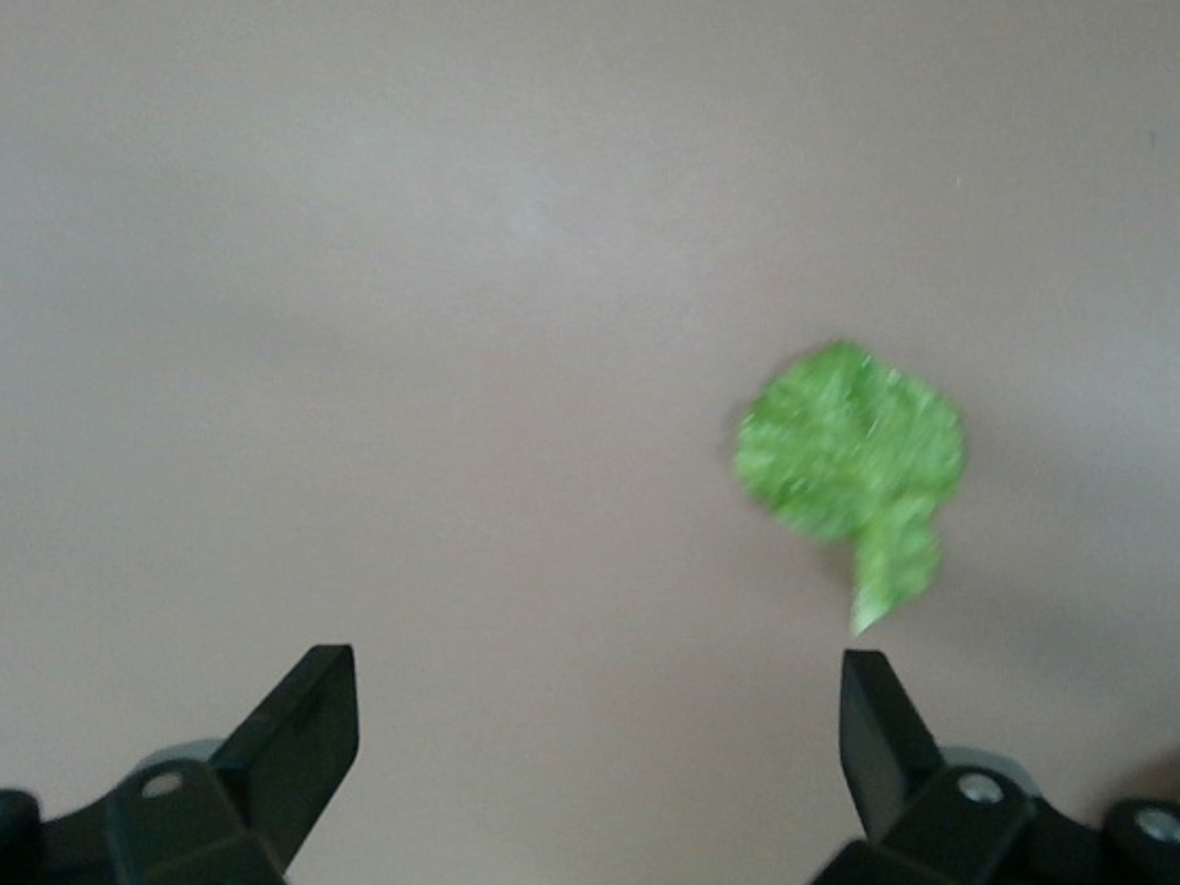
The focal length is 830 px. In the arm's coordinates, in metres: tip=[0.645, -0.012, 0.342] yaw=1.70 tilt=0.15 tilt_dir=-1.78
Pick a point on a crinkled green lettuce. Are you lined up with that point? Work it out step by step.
Crinkled green lettuce: pixel (847, 444)
Where the gripper would land: (714, 463)
Offset right in the image ≈ 0.079 m
Offset up in the image ≈ 0.012 m
Image right, in the arm's axes = (cos(yaw), sin(yaw)) = (cos(1.70), sin(1.70)) = (-0.129, 0.992)
Image up, in the arm's axes = (-sin(yaw), cos(yaw)) = (-0.992, -0.129)
Move = offset right × image right + offset up × image up = 0.079 × (-0.129, 0.992) + 0.012 × (-0.992, -0.129) = (-0.022, 0.077) m
New position = tip + move = (0.645, -0.012) + (-0.022, 0.077) = (0.623, 0.065) m
Distance to move = √((-0.022)² + 0.077²) = 0.080 m
Lined up (within 0.02 m)? 0.080 ≥ 0.02, so no
